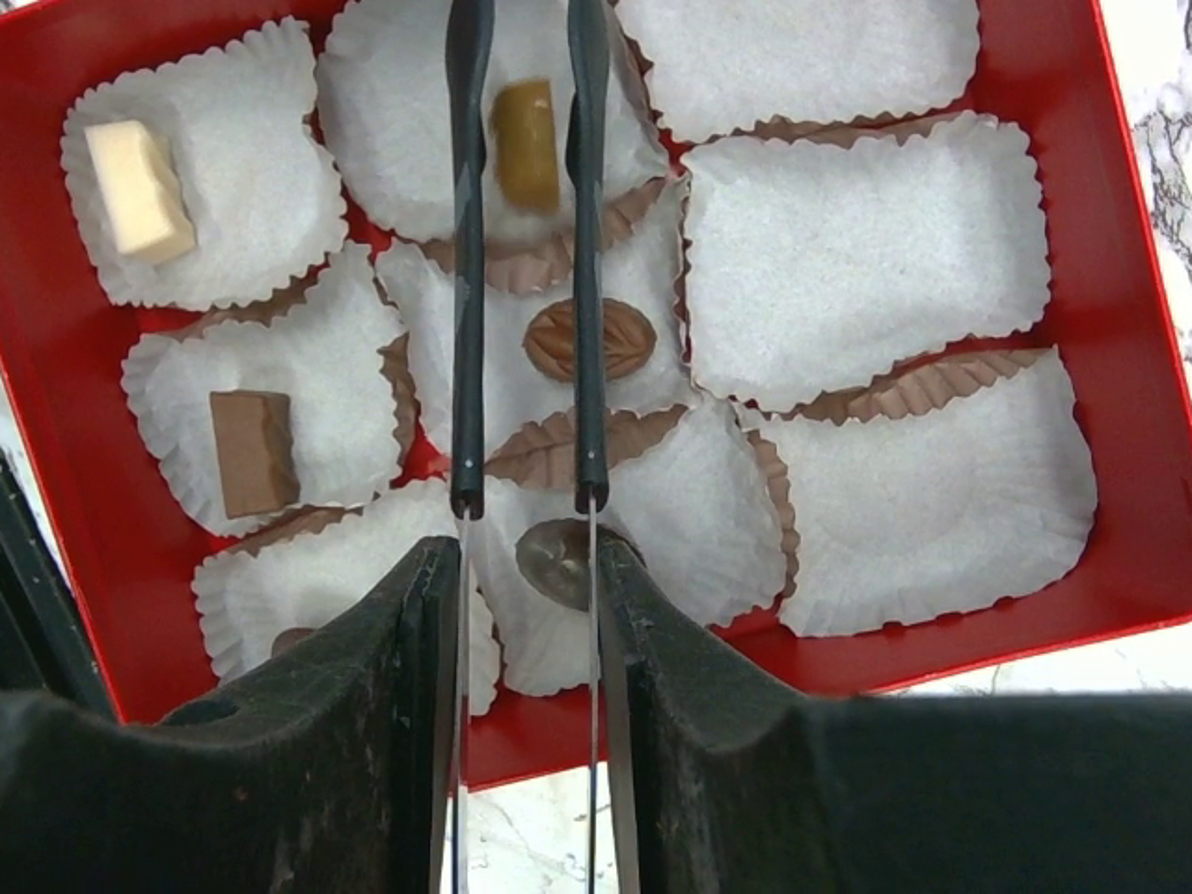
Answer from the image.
A gripper closing on the white paper cups needs an opening of about 0.058 m.
In real life, the white paper cups are about 0.088 m long.
When the white paper cups and the red tray are compared by camera distance, the farther is the white paper cups.
Between the white paper cups near (x=863, y=261) and the red tray near (x=1142, y=280), the distance is 0.061 m.
